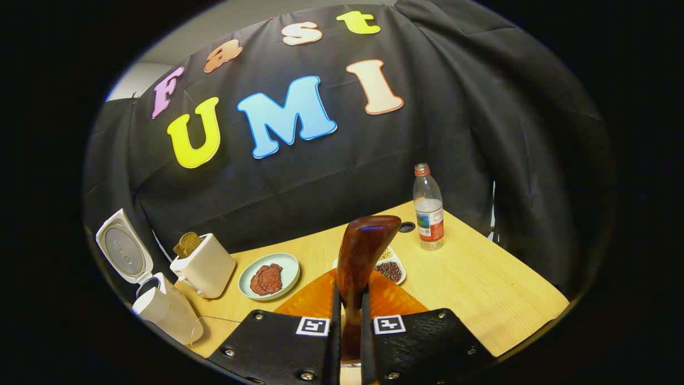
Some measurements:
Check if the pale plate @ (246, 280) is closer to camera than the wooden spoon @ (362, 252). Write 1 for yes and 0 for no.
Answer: 0
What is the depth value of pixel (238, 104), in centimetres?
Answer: 58.1
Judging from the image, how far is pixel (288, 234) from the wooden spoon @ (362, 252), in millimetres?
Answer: 745
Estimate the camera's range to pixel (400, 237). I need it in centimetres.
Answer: 45.2
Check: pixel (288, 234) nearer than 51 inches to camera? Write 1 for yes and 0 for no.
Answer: 1
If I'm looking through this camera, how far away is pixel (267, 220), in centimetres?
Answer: 73.4
